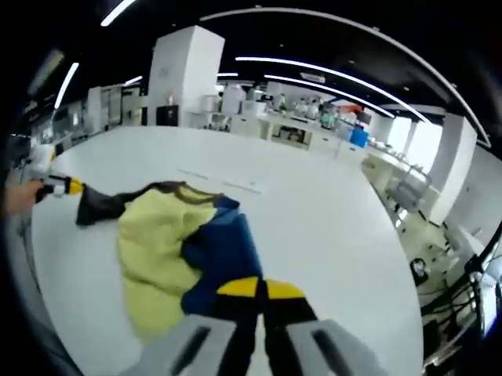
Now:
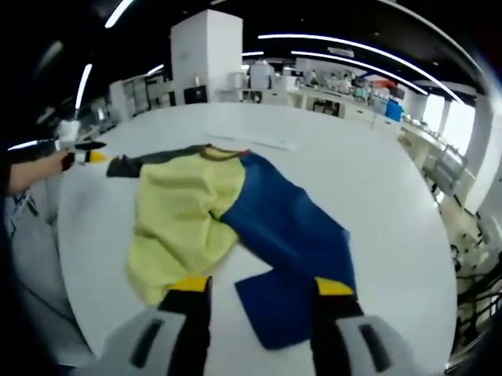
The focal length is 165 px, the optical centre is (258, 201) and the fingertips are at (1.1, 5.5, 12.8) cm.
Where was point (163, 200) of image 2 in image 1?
[145, 244]
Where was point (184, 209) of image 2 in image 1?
[165, 251]
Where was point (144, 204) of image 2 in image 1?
[127, 247]
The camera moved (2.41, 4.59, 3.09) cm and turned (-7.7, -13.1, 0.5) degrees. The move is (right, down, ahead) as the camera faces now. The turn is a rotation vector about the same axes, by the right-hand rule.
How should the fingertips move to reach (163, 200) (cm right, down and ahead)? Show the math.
In image 1: (145, 244)
Lens distortion: too large to triangulate
Depth by eye ≈ 25.5 cm
Right of the camera ≈ -16.5 cm
Down from the camera ≈ -0.3 cm
Offset = (right, down, depth) − fingertips = (-16.5, -0.3, 25.5) − (1.1, 5.5, 12.8) = (-17.6, -5.8, 12.7) cm
If I closed now, would that point be between the fingertips? no
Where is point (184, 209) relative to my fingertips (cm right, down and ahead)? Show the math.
In image 1: (165, 251)
Lens distortion: too large to triangulate
Depth by eye ≈ 21.7 cm
Right of the camera ≈ -10.4 cm
Down from the camera ≈ 1.1 cm
Offset = (right, down, depth) − fingertips = (-10.4, 1.1, 21.7) − (1.1, 5.5, 12.8) = (-11.5, -4.4, 8.9) cm
If I closed now, would that point be between the fingertips? no
